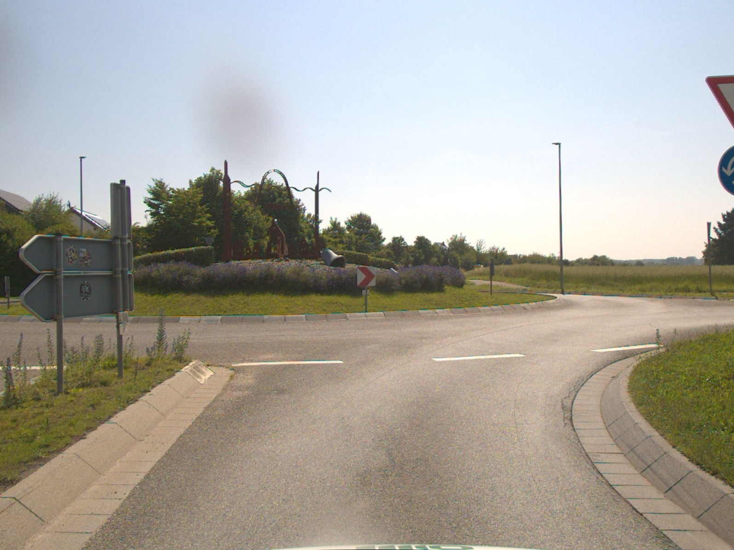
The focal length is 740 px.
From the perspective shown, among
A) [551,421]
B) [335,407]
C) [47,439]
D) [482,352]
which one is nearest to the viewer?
[47,439]

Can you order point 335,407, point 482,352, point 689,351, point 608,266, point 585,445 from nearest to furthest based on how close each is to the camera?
1. point 585,445
2. point 335,407
3. point 689,351
4. point 482,352
5. point 608,266

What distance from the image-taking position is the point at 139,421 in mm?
6623

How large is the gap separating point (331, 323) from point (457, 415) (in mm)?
9452

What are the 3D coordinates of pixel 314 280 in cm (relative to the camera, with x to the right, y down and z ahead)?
(-158, 15, 2239)

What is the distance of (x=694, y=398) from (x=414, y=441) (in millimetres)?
2718

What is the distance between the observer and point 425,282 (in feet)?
80.4

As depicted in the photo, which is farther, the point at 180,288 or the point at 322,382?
the point at 180,288

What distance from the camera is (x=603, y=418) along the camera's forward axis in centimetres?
750

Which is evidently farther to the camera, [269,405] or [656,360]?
[656,360]

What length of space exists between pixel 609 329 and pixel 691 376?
7.36m

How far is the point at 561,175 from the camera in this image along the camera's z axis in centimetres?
4236

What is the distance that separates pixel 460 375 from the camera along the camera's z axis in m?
9.97

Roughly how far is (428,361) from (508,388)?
212 cm

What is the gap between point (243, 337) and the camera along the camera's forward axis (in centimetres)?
1431

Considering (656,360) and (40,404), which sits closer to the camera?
(40,404)

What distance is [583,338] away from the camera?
1395 centimetres

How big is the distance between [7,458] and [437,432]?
348cm

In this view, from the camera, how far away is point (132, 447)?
19.7 feet

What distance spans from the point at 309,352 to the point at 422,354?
1.86m

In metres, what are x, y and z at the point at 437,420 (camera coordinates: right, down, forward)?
(0.69, 1.35, 7.21)

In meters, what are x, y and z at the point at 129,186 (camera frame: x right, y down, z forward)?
(-2.89, -1.02, 9.03)

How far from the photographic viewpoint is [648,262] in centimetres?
5372
